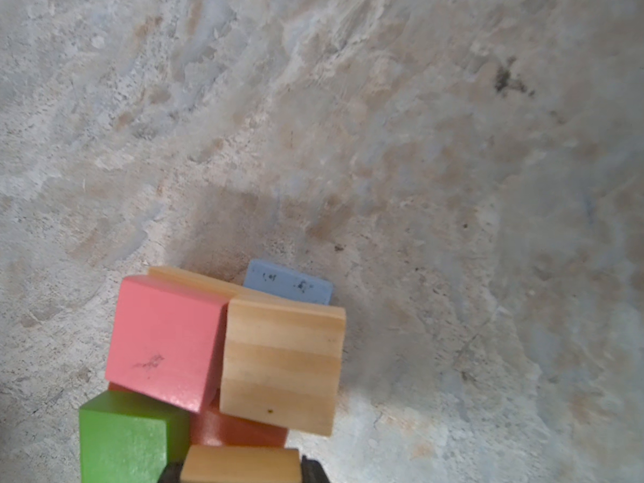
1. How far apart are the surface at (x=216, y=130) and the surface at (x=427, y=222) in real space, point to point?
3.2 inches.
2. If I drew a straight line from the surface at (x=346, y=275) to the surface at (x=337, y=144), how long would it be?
1.7 inches.
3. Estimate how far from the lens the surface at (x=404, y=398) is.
5.3 inches.
